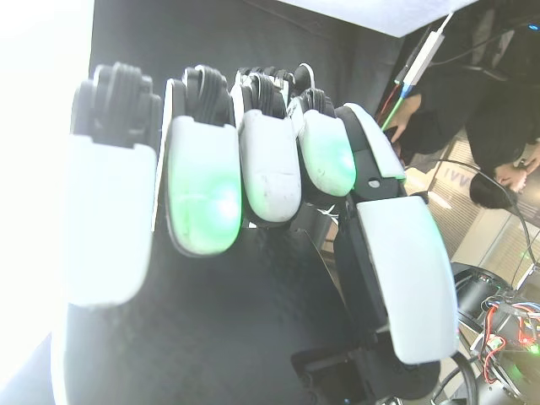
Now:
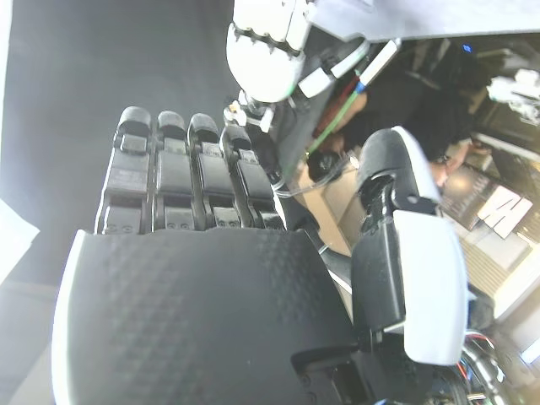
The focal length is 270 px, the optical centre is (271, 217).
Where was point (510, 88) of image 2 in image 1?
out of view
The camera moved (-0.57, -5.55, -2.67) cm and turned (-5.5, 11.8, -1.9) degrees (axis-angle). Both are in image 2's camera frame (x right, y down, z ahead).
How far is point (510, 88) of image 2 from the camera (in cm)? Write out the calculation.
In image 1: out of view, so can't triangulate
Depth by eye ≈ 81.7 cm
